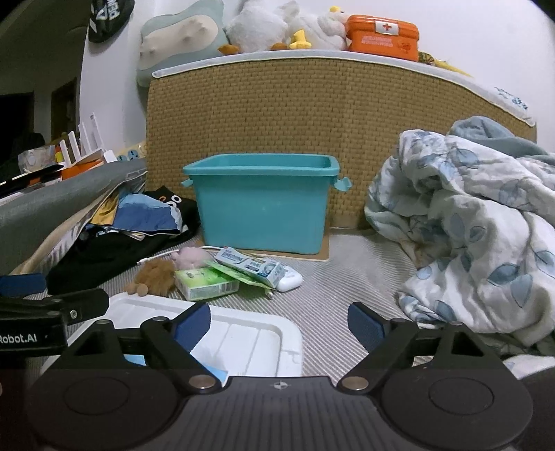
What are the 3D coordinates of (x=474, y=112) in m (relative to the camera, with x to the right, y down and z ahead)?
(0.516, -0.353, 0.462)

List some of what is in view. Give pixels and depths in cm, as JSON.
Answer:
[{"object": "pink plush", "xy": [191, 255], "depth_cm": 36.8}, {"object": "crumpled leaf-print quilt", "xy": [475, 236], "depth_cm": 23.9}, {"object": "orange first-aid box", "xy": [382, 36], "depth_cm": 46.3}, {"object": "white bin lid", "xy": [243, 338], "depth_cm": 25.4}, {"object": "Sensodyne toothpaste box", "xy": [248, 264], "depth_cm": 35.9}, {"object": "green tissue pack", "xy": [206, 284], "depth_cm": 31.2}]

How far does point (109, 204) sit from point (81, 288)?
0.20 meters

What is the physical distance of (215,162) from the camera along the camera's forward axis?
1.682ft

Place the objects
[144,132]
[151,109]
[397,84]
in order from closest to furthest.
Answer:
[397,84]
[151,109]
[144,132]

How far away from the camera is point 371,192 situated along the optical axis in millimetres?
492

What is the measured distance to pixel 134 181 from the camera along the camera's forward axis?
588 mm

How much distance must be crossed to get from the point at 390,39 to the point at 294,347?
728mm

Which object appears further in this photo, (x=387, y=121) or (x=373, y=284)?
(x=387, y=121)

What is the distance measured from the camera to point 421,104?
1.607ft

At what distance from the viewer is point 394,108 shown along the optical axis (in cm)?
50.6

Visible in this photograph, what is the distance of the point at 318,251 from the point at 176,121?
503 millimetres

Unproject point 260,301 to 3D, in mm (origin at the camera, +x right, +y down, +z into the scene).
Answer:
(-23, 72, 331)

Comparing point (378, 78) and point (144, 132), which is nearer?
point (378, 78)

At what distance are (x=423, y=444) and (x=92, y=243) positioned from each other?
52.2 cm

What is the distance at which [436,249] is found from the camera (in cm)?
35.9

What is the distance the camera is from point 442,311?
0.25 meters

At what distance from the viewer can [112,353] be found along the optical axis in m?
0.06
